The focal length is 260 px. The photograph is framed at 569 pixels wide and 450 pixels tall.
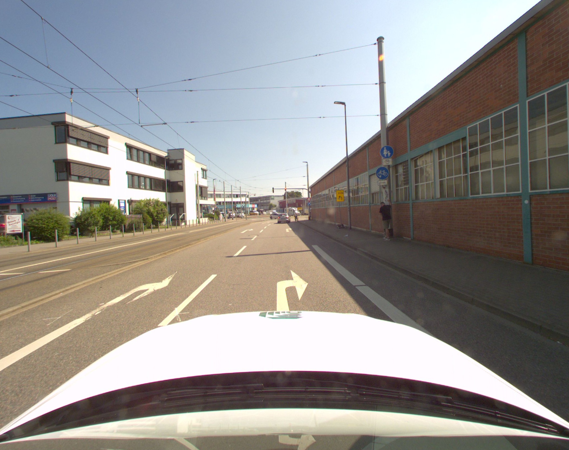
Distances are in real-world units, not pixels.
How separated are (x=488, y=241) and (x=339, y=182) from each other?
16968 mm

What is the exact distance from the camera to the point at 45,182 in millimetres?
23616

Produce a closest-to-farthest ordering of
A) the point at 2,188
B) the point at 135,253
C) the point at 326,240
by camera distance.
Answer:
the point at 135,253 → the point at 326,240 → the point at 2,188

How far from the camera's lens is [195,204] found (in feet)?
149

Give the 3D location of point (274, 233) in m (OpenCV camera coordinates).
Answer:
(-0.77, 0.61, 20.14)

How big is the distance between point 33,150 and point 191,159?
71.7ft

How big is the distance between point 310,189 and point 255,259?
37563mm

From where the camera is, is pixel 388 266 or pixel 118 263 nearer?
pixel 388 266

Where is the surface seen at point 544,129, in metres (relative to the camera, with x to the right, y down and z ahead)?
(5.25, -1.90, 5.36)

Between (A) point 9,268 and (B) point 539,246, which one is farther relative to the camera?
(A) point 9,268

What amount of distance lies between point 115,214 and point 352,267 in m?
24.1

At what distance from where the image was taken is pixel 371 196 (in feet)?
52.1

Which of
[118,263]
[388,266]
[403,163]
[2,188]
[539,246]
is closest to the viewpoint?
[539,246]

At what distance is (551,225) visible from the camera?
5.43 metres

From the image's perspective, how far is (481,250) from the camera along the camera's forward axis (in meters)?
7.30

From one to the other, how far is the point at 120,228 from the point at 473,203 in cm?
2726

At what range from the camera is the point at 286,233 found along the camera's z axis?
780 inches

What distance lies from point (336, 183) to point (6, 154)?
31.5 meters

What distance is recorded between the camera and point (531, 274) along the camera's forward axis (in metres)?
5.16

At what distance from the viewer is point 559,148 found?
5.83 meters

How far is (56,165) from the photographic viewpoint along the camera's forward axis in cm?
2327

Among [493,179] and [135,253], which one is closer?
[493,179]

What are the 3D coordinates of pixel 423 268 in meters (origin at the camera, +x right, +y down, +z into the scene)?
(3.27, 1.00, 6.33)
